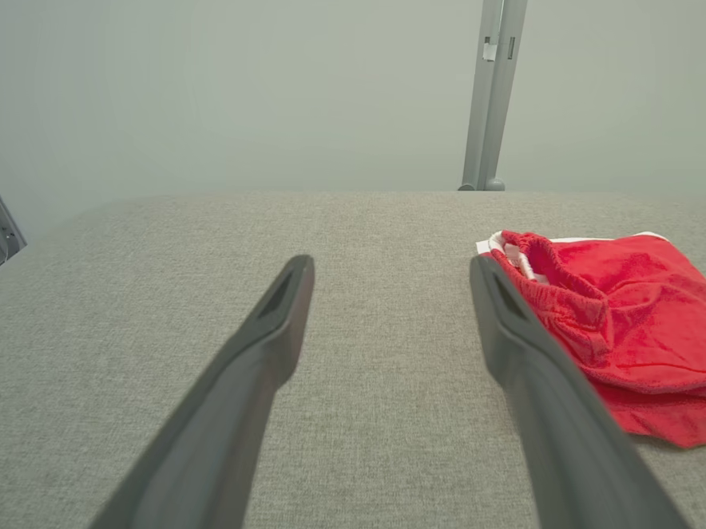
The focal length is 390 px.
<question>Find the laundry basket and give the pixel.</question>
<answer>No laundry basket in view, so I can't say.</answer>
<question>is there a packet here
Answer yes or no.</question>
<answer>no</answer>
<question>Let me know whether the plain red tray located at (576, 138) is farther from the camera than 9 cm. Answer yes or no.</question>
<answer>I can't find the plain red tray in this picture.</answer>
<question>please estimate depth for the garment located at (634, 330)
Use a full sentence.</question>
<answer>The distance between the camera and the garment located at (634, 330) comes out to 20.7 cm.</answer>
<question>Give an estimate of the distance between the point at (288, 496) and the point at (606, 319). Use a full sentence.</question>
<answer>The distance separating the point at (288, 496) and the point at (606, 319) is roughly 18.3 cm.</answer>
